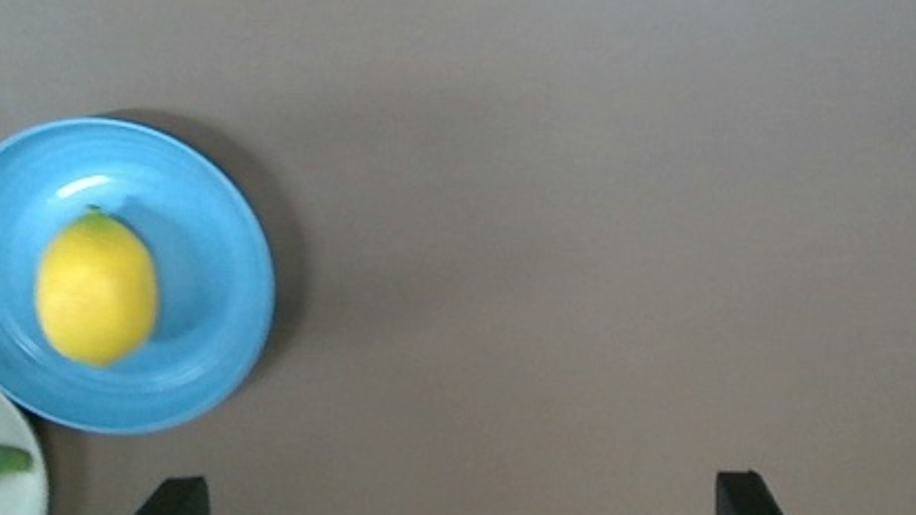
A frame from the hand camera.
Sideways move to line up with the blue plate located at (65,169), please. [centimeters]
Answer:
left by 26.3
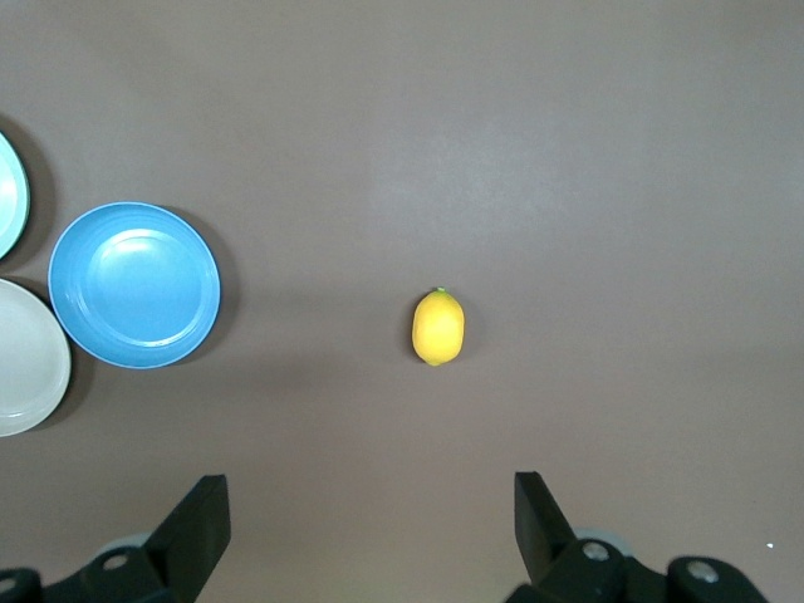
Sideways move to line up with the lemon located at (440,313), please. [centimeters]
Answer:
right by 5.5
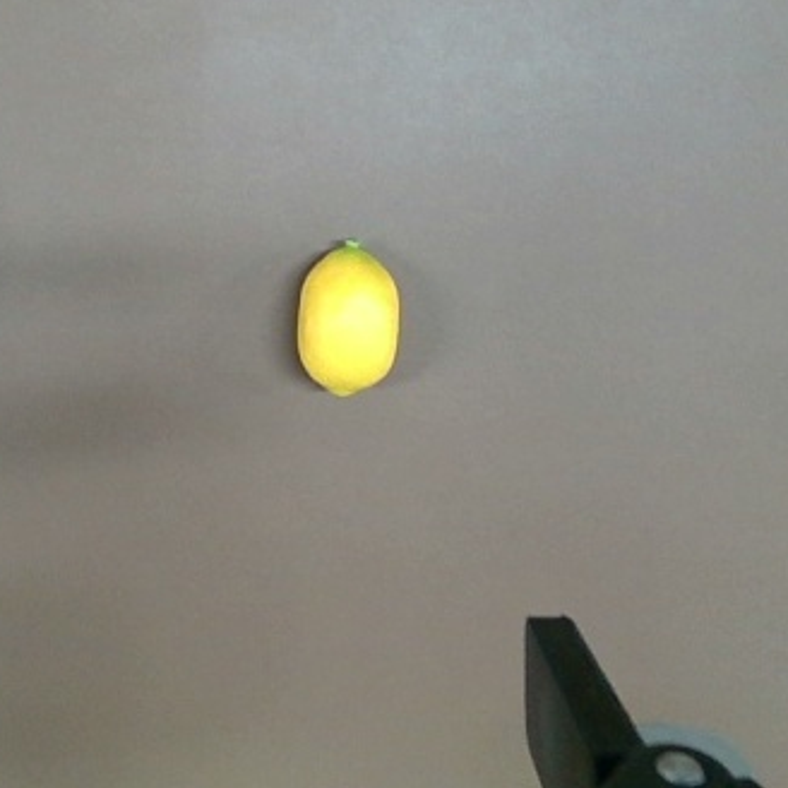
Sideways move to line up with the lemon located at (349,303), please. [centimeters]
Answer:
right by 3.4
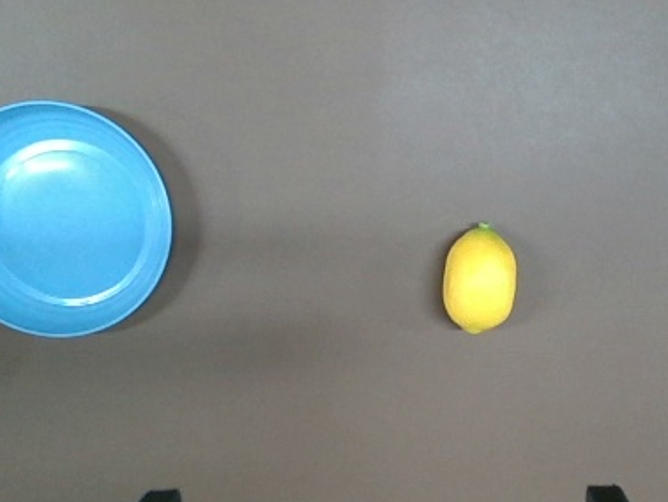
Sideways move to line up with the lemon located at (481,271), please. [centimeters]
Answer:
right by 5.5
